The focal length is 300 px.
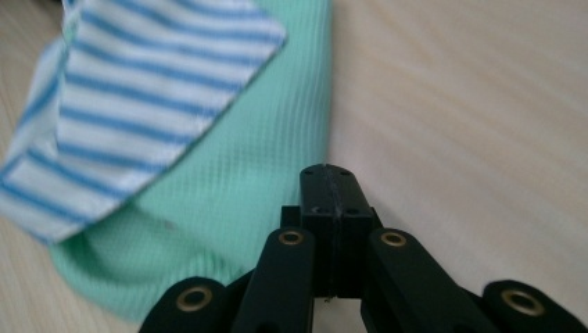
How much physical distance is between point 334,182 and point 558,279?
0.092m

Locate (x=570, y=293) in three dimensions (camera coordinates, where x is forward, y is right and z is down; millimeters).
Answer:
(105, 96, 44)

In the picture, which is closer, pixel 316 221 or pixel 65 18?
pixel 316 221

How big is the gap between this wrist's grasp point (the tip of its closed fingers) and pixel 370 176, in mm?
30

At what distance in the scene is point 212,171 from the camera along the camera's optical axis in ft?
0.357

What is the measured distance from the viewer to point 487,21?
0.528 feet

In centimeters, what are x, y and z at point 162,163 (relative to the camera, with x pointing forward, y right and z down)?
(11.4, -5.0, -0.1)

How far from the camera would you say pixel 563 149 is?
127 millimetres

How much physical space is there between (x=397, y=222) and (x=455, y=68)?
8.7 centimetres

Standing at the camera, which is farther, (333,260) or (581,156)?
(581,156)

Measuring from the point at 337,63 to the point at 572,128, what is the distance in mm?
109

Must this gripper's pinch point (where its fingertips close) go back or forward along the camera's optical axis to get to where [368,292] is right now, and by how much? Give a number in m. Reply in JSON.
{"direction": "back", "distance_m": 0.041}

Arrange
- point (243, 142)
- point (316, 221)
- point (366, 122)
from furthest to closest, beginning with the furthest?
1. point (366, 122)
2. point (243, 142)
3. point (316, 221)

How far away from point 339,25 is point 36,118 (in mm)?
162

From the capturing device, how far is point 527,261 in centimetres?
11.0

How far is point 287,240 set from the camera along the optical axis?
70 mm

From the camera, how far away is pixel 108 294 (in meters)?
0.092

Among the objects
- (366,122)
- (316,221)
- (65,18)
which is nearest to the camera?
(316,221)

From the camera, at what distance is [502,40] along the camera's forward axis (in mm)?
154

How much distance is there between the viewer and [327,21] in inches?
6.58

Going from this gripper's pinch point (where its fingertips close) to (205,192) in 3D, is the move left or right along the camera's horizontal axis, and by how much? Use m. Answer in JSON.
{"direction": "left", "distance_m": 0.039}

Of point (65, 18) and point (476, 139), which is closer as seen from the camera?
point (476, 139)

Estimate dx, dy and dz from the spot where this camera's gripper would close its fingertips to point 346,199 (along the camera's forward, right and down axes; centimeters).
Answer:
(-3.4, 0.5, 0.2)

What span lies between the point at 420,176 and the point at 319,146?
0.045 metres

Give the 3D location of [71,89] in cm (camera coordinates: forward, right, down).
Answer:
(14.2, -10.6, -3.6)

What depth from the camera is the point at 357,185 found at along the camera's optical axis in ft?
0.281

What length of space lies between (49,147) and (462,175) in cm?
17.5
